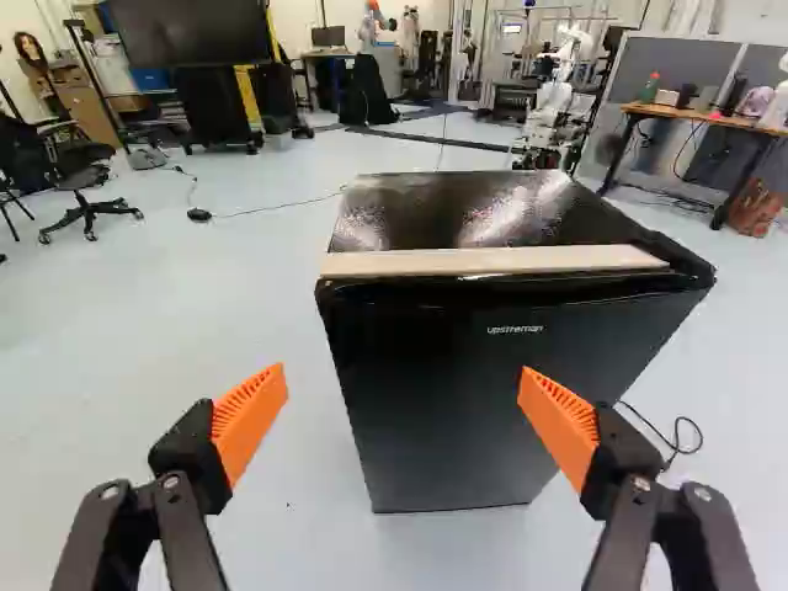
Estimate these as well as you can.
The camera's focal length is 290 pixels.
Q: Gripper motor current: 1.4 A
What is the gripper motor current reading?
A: 1.4 A
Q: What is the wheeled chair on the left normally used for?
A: It is normally used for sitting on, such as at a desk.
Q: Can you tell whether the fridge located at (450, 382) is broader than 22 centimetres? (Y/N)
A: Y
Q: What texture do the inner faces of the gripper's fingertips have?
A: Ridged, with parallel grooves
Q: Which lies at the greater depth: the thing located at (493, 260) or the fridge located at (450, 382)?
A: fridge
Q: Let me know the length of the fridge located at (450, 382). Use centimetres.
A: 85.7
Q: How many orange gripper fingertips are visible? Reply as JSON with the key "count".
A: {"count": 2}
